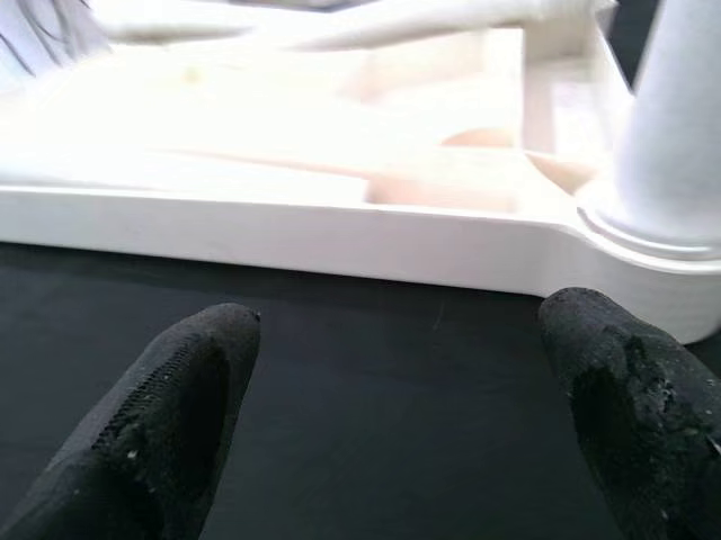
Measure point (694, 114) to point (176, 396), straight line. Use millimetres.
126

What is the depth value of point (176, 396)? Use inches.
2.6

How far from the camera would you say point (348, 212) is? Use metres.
0.169

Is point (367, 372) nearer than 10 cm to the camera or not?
no

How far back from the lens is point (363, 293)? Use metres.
0.194

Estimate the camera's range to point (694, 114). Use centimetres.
10.8

